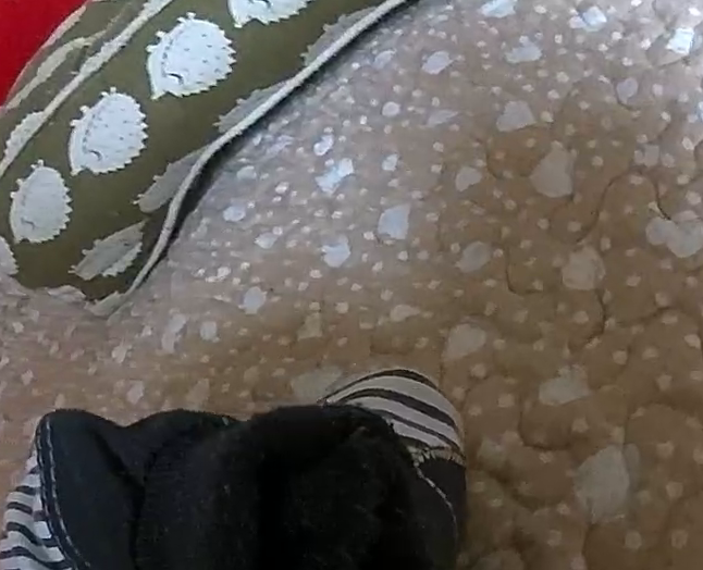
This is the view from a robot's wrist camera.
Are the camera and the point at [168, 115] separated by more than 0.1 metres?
Yes
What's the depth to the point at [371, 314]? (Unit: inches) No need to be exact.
Looks like 8 inches.
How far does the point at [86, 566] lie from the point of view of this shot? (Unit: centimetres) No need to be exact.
Approximately 11 centimetres.
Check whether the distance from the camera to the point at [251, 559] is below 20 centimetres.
Yes
